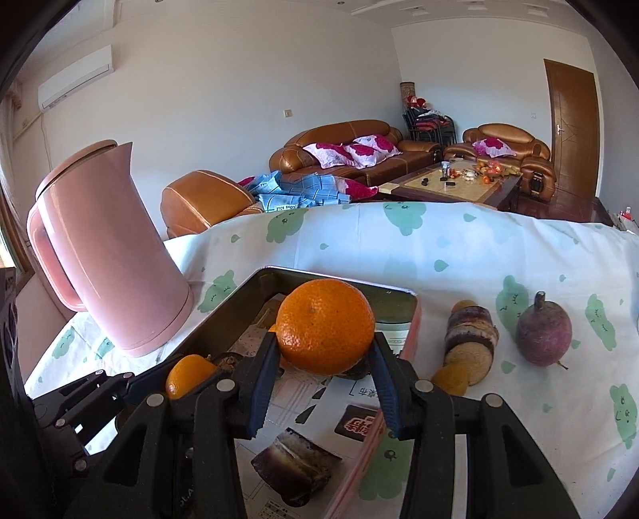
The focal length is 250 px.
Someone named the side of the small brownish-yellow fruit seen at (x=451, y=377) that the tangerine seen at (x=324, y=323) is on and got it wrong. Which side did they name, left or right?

right

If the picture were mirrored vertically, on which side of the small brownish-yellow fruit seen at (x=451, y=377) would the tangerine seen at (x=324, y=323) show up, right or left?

left

